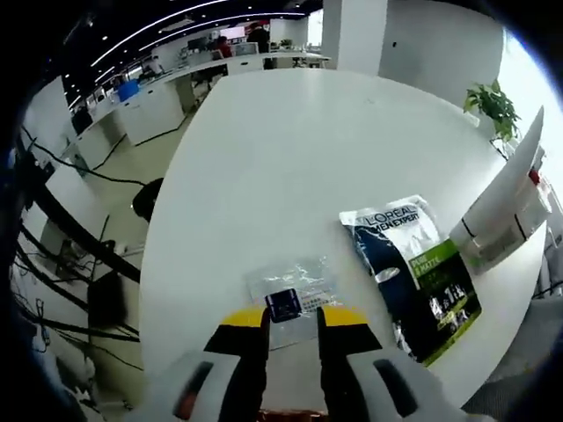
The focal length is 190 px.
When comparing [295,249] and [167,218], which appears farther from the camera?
[167,218]

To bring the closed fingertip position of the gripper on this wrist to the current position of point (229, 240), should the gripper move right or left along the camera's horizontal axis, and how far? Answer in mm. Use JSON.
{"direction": "left", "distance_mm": 51}

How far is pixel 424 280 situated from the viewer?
12.5 centimetres

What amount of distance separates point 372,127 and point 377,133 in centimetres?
2.4

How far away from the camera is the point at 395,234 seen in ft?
0.496

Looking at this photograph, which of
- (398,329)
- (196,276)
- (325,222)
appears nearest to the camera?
(398,329)

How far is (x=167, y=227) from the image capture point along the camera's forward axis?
0.164 m

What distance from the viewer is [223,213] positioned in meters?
0.173

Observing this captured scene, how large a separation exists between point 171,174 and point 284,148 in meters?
0.161

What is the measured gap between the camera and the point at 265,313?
9.4 cm

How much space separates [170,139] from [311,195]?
2388 millimetres

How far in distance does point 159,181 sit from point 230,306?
1142 millimetres

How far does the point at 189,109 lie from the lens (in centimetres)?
224.2

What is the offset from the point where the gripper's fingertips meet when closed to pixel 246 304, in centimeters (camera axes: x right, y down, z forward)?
(-3.0, 1.0, 0.1)

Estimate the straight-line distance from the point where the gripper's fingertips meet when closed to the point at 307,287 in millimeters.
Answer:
17

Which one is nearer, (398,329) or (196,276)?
(398,329)

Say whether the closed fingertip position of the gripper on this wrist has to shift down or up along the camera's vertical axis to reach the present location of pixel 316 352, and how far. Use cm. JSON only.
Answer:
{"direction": "down", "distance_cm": 3.9}

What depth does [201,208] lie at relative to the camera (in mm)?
177

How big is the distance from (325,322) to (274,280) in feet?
0.203

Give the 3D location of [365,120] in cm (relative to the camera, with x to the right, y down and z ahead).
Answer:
(14.4, -19.5, 29.7)

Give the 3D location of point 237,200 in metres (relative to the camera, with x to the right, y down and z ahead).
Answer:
(-0.054, -0.023, 0.182)

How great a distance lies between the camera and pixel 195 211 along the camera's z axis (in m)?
0.175

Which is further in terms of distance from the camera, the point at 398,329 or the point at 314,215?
the point at 314,215

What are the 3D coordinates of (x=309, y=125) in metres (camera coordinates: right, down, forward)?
(0.031, -0.160, 0.275)

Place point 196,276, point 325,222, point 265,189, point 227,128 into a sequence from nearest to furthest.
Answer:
point 196,276, point 325,222, point 265,189, point 227,128

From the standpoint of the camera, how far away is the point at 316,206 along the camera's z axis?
6.92 inches

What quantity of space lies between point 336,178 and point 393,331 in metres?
0.161
